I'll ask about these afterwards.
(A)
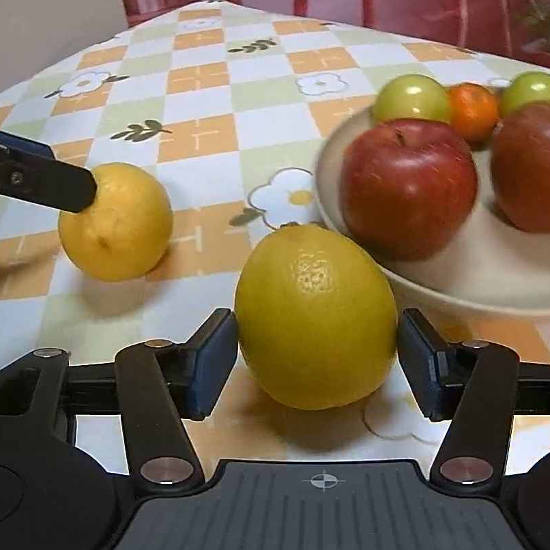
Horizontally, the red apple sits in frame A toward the right.
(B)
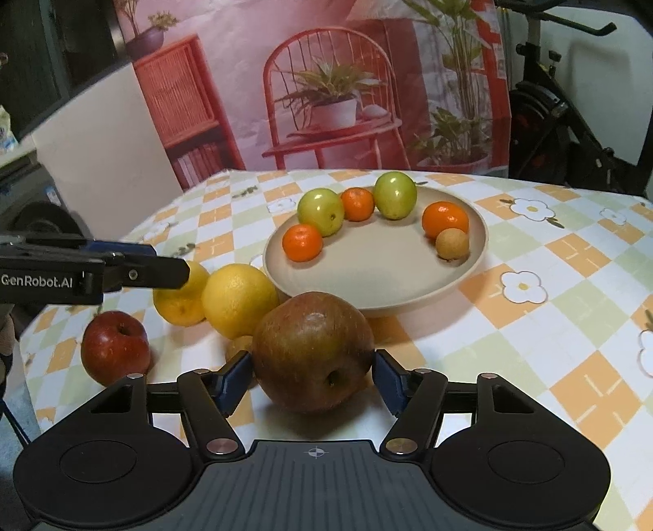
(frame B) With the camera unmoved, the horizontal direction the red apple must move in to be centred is right.
